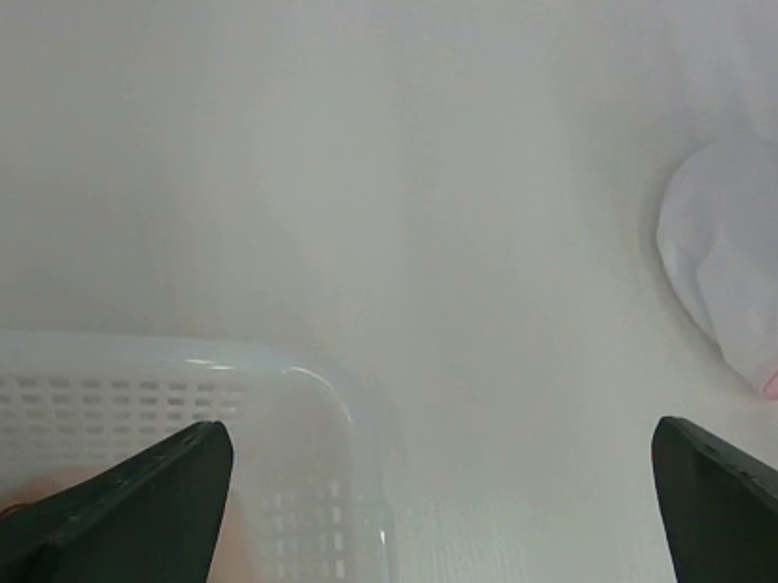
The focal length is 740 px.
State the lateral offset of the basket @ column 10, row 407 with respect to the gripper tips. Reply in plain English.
Around 161mm to the left.

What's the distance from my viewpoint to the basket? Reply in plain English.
About 276mm from the camera.

